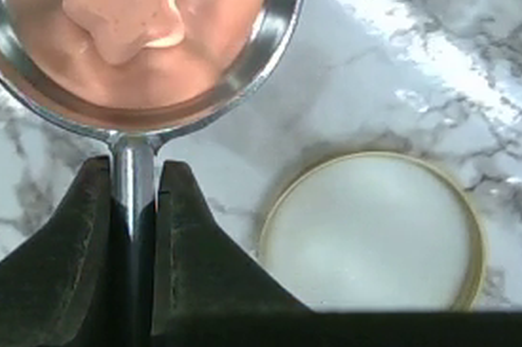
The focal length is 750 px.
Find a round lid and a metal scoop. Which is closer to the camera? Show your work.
Round lid: pixel (372, 232), depth ≈ 29.2 cm
Metal scoop: pixel (133, 133), depth ≈ 12.1 cm
Comparison: 12.1 < 29.2
Answer: metal scoop
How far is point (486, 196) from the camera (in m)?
0.290
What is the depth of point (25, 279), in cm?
8.6
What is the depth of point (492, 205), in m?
0.290
